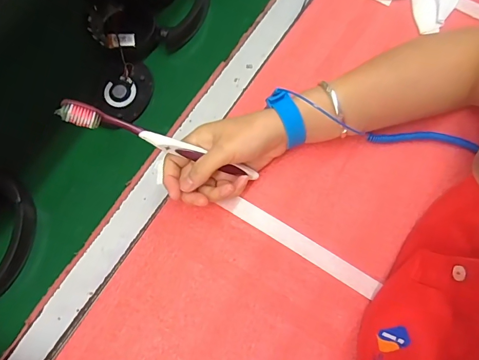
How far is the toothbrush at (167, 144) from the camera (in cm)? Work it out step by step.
Edge pixels: (59, 107), (259, 174)
Real size across the view ≈ 19.5 cm
Size in the image = sqrt((259 - 59)^2 + (174 - 107)^2) = 211 px
Focal length ≈ 370 px
Depth = focal length * real size / size in the image = 370 * 19.5 / 211 = 34.2 cm
